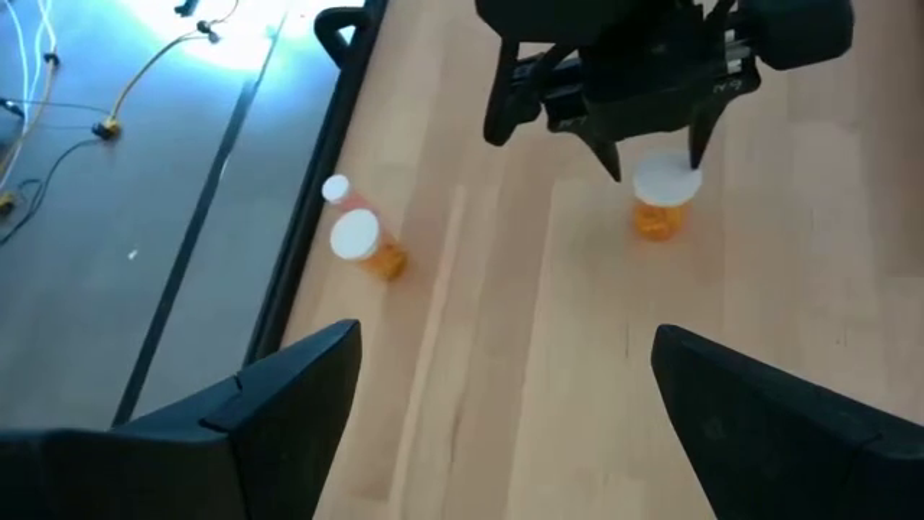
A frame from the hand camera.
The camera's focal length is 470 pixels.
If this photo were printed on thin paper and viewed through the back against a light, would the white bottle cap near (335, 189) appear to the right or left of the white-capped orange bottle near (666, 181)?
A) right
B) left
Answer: A)
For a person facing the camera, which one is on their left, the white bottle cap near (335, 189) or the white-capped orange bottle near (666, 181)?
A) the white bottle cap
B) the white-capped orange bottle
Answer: B)
